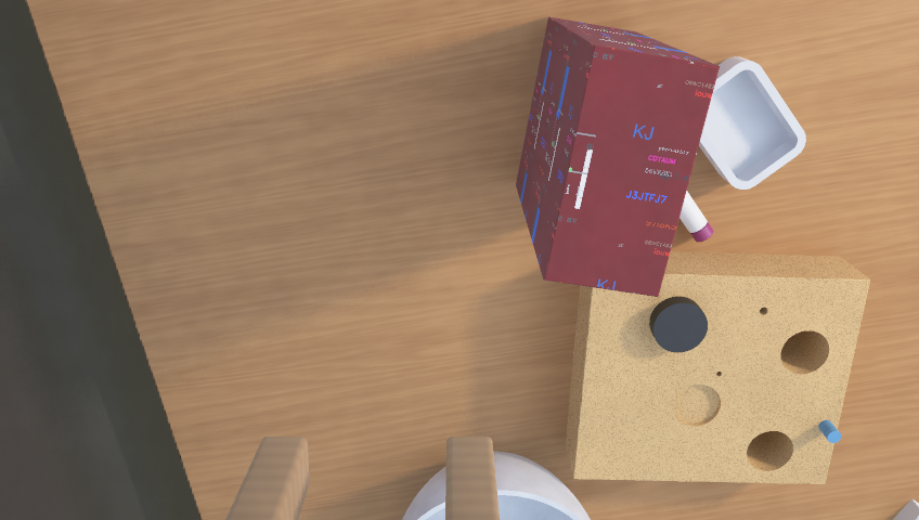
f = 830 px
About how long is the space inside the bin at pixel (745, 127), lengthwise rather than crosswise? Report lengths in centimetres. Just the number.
7.1
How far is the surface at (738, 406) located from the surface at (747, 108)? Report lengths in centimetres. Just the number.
22.8
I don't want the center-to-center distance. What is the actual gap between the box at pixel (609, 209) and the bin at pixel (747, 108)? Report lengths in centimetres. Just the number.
4.2
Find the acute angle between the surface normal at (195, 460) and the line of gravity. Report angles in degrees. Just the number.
0
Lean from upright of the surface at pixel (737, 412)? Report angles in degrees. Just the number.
90
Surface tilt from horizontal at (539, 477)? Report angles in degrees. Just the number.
79
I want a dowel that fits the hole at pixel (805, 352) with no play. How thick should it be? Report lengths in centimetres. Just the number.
3.7
